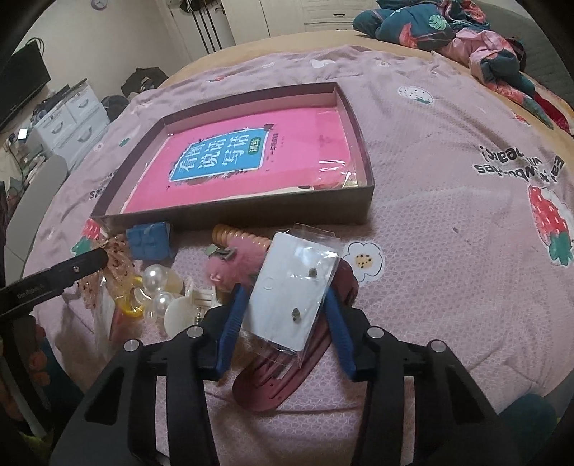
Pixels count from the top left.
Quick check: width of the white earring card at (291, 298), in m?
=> 0.039 metres
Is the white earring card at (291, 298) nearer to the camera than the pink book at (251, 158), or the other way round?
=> the white earring card
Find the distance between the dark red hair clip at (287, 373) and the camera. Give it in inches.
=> 4.4 inches
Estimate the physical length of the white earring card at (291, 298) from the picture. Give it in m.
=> 0.064 metres
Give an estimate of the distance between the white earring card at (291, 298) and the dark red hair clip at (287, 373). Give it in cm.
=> 4.6 centimetres
